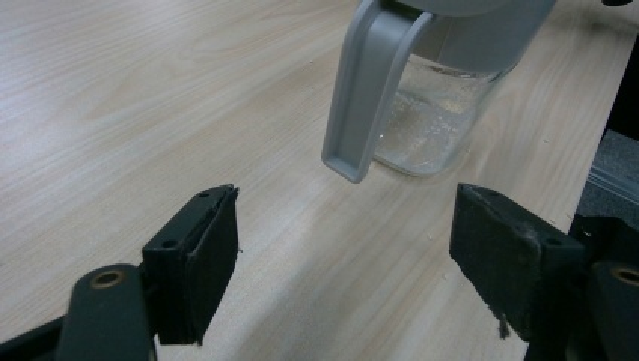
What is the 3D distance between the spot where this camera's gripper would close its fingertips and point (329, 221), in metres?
0.05

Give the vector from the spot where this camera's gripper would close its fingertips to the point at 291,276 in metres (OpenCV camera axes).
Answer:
(-0.022, 0.034, 0.028)

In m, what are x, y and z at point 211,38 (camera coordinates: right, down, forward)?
(-0.082, -0.109, 0.248)

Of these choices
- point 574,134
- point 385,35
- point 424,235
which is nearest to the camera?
point 385,35

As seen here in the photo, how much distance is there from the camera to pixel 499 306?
7.7 centimetres

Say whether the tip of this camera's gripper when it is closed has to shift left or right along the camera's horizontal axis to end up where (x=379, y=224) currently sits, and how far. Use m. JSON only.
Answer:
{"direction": "right", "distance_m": 0.020}

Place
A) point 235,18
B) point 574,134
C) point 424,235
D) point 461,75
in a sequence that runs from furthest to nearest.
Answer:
point 235,18 → point 574,134 → point 424,235 → point 461,75

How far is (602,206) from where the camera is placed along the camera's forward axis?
0.91 m

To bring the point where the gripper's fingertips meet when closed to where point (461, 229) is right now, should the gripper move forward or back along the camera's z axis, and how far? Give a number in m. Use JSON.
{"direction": "back", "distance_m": 0.021}

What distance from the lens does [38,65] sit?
8.23 inches

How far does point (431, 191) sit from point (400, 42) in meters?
0.09

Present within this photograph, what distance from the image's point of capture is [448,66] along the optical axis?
0.406ft

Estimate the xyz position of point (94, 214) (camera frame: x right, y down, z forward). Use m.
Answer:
(-0.104, 0.015, 0.150)

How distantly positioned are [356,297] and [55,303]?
119 millimetres

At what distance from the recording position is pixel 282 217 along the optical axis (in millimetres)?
159

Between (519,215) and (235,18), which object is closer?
(519,215)

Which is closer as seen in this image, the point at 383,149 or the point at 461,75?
the point at 461,75

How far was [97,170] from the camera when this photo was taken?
0.539 feet

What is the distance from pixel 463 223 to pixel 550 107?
0.20 metres

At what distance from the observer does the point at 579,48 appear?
11.58 inches

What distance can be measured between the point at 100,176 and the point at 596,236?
1.295 feet

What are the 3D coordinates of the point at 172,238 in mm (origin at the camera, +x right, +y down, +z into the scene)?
(-31, 12, 68)

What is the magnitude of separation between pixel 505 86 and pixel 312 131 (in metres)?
0.16

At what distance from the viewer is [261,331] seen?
0.416 ft

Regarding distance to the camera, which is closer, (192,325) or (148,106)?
(192,325)

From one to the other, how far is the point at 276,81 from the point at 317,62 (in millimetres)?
39

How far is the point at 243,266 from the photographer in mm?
142
